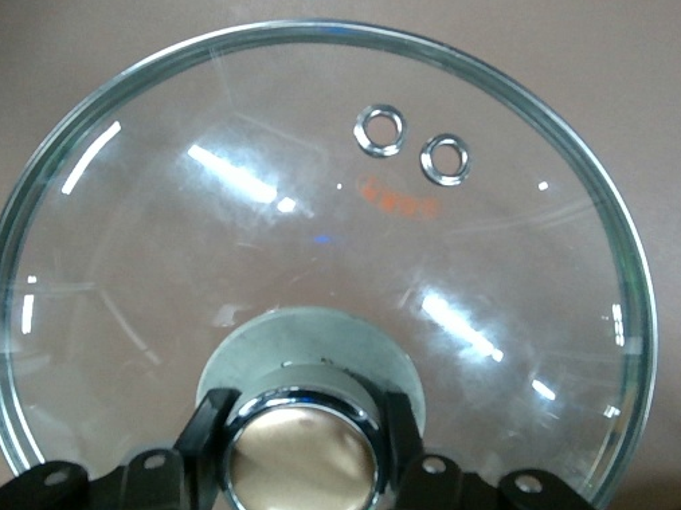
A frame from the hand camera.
depth at the spot at (x=443, y=435) (metres):
0.215
which nearer the spot at (x=484, y=419) or the spot at (x=443, y=4):
spot at (x=484, y=419)
shallower of the spot at (x=243, y=503) and the spot at (x=156, y=8):
spot at (x=243, y=503)
sensor-to-spot at (x=57, y=183) distance (metres):
0.172
the spot at (x=137, y=168) distance from lens (metres):
0.191
dist the spot at (x=243, y=503) to the spot at (x=156, y=8) (metres):
0.387
